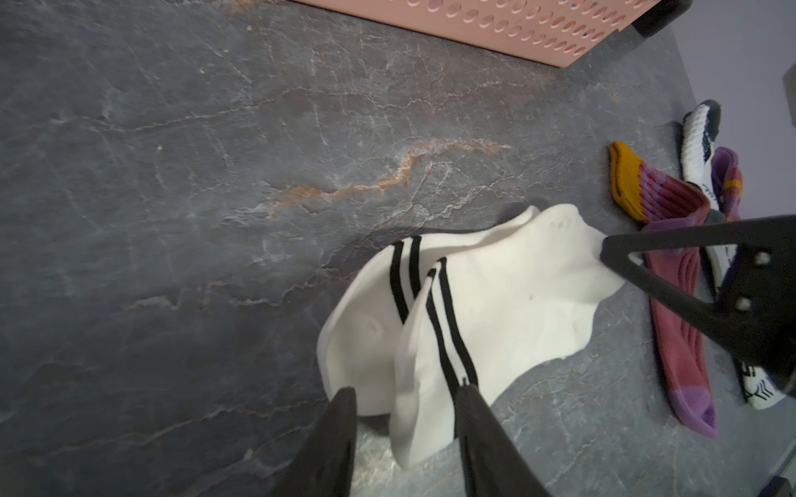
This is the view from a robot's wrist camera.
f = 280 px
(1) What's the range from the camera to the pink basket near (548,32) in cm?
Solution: about 21.6 cm
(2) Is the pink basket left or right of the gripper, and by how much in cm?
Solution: right by 11.4 cm
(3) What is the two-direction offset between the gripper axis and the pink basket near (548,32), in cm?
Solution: right by 11.4 cm, then up by 12.8 cm
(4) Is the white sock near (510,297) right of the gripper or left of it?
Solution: right
